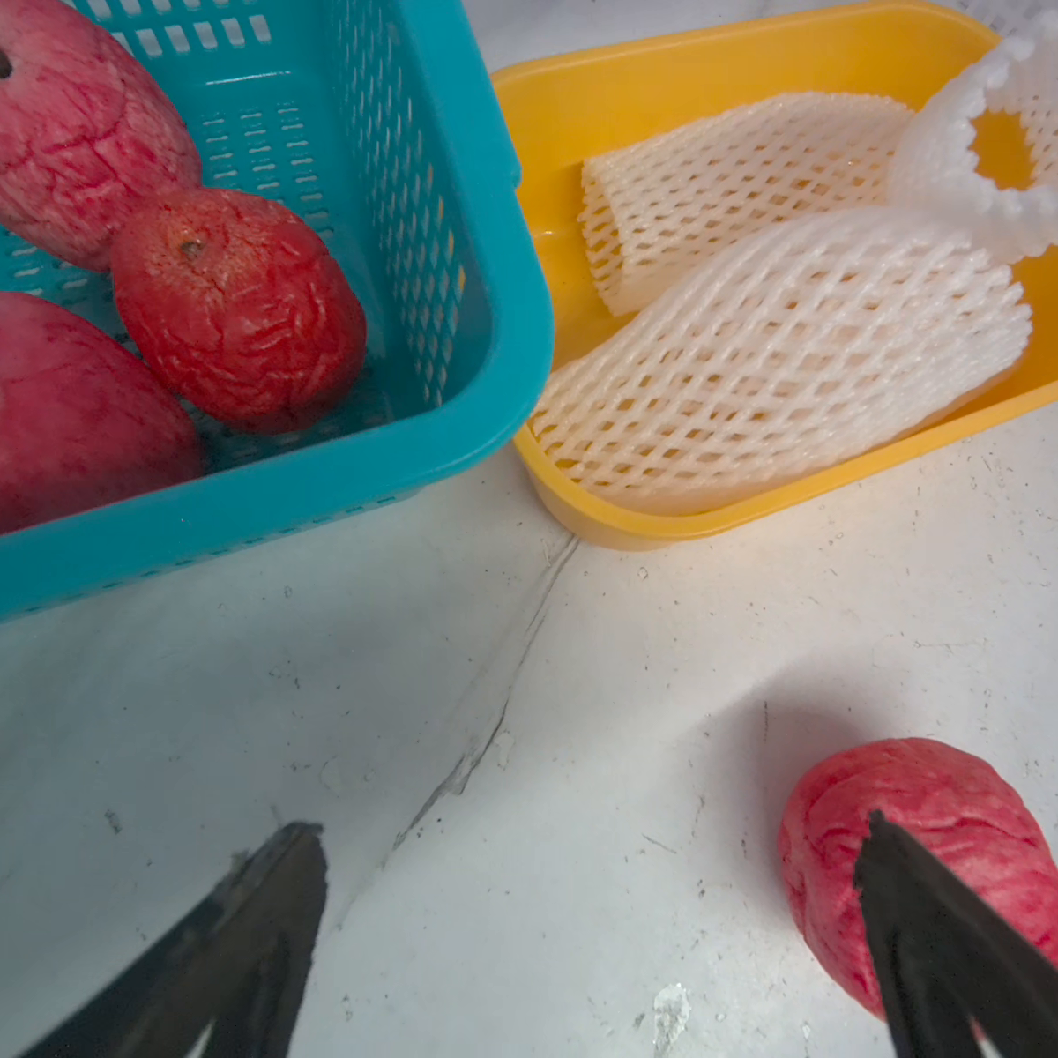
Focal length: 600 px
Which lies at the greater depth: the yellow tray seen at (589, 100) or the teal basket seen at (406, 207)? the yellow tray
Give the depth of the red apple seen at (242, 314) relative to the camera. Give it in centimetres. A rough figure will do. approx. 17 centimetres
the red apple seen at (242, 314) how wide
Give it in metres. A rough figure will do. approx. 0.06 metres
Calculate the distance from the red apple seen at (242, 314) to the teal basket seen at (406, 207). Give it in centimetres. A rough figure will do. approx. 6 centimetres
